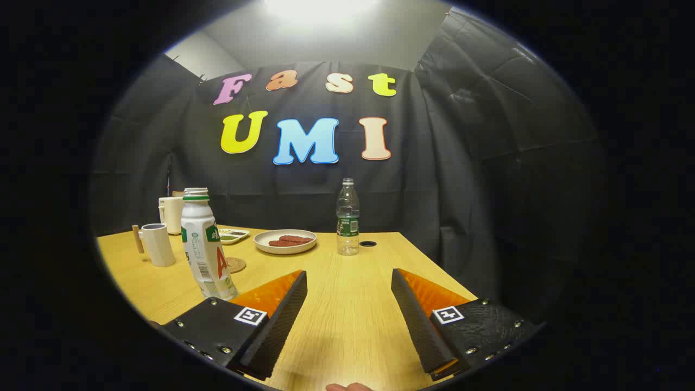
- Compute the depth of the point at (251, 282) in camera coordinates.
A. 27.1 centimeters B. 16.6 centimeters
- A
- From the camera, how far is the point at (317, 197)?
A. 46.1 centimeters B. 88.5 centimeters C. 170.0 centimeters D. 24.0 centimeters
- B
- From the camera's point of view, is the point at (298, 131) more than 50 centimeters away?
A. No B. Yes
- B
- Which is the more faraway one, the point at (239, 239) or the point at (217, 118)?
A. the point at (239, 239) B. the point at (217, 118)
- B
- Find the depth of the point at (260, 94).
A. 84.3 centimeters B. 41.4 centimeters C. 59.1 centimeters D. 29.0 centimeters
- A
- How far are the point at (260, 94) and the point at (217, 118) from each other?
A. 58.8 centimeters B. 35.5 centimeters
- B
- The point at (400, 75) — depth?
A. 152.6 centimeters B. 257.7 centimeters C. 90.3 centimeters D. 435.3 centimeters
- C
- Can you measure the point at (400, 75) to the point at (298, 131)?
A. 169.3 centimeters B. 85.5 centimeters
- B
